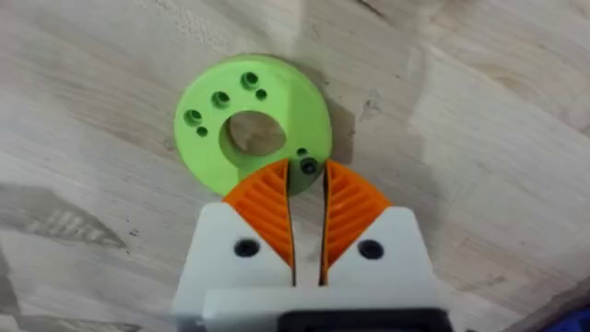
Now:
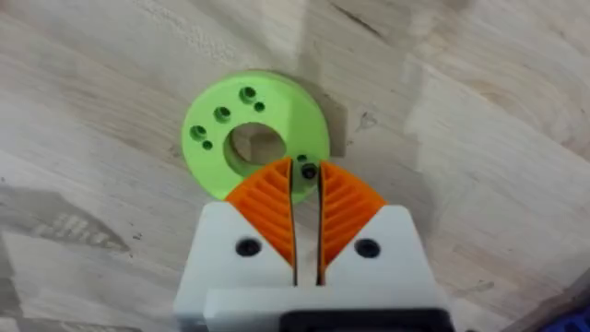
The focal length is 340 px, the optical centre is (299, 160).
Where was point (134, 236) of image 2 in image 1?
[130, 232]
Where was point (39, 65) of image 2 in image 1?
[22, 54]
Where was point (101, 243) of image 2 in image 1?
[97, 240]
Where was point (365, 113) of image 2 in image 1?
[368, 102]
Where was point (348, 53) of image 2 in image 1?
[350, 36]
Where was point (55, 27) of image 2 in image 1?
[37, 13]
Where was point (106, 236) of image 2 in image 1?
[101, 233]
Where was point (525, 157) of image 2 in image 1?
[539, 145]
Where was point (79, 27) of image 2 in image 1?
[62, 13]
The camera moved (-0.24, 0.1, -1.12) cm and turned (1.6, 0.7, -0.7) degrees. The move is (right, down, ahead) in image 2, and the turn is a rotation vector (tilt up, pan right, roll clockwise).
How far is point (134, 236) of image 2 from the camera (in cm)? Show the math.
Same point in image 1: (130, 232)
Lens distortion: small
Corrected for the turn = (130, 232) rotated by (-1.6, -0.7, 0.7) degrees = (123, 240)
Disparity in x = 123 − 134 = -11 px
Pixels from centre = 123 − 299 = -176 px
Depth = (focal length × move right − pixels from centre × move ahead) / disparity = (340 × (-0.24) − (-176) × (-1.12)) / (-11) = (-81.6 − 197.12) / (-11) = -278.72 / (-11) = 25.3 cm
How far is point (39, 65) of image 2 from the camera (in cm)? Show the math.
Same point in image 1: (22, 54)
Lens distortion: small
Corrected for the turn = (22, 54) rotated by (-1.6, -0.7, 0.7) degrees = (19, 60)
Disparity in x = 19 − 39 = -20 px
Pixels from centre = 19 − 299 = -280 px
Depth = (focal length × move right − pixels from centre × move ahead) / disparity = (340 × (-0.24) − (-280) × (-1.12)) / (-20) = (-81.6 − 313.6) / (-20) = -395.2 / (-20) = 19.8 cm
